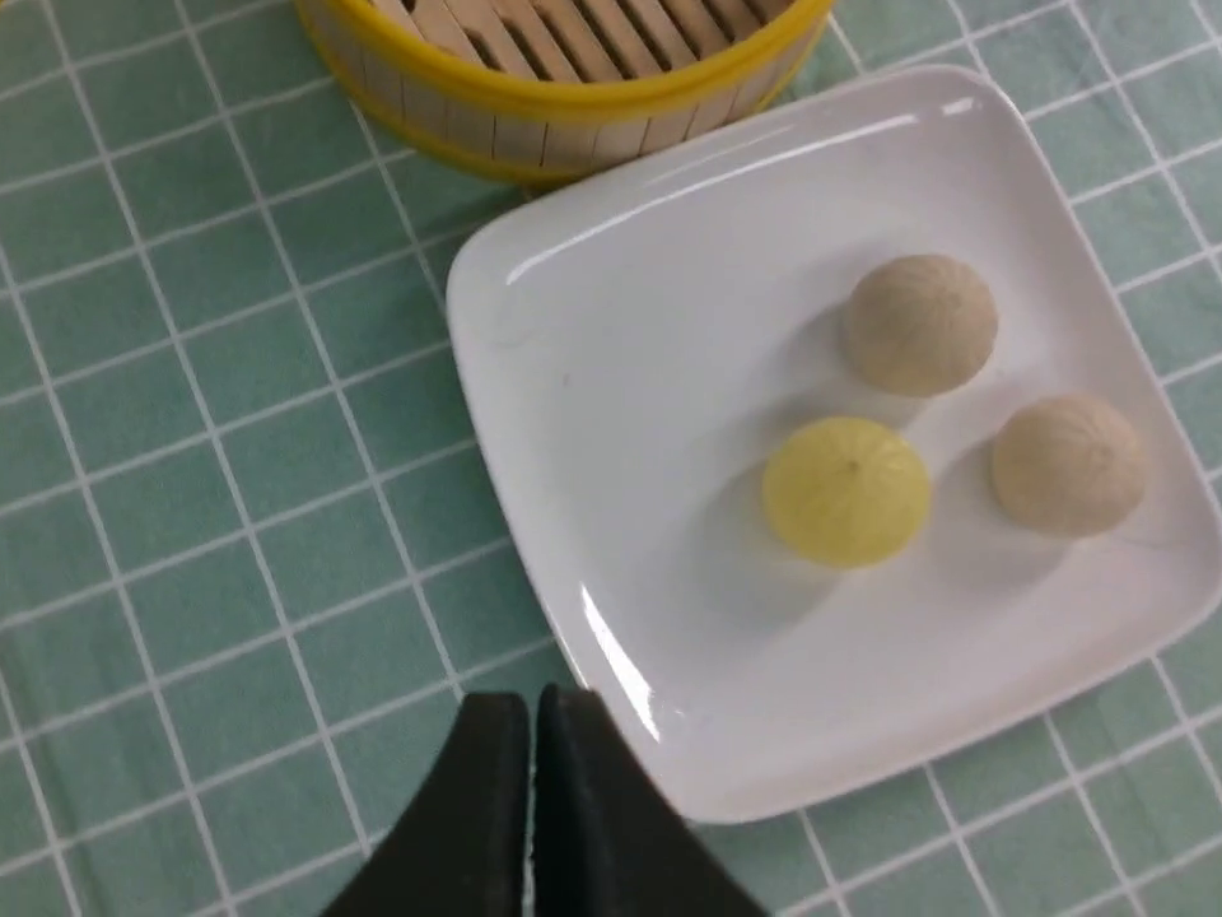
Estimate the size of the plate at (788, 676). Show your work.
True size ≈ 24.0 cm
Opposite edges: (699, 140), (961, 744)
Apparent size = √((961 - 699)² + (744 - 140)²) = 658 px
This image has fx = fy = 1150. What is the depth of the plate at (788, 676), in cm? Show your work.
Distance = focal length · true size / apparent size = 1150 · 24.0 / 658 = 41.9 cm
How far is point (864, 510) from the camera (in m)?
0.38
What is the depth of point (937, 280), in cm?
40.2
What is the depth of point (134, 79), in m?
0.45
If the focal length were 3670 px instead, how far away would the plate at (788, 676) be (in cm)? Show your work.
Distance = focal length · true size / apparent size = 3670 · 24.0 / 658 = 133.9 cm
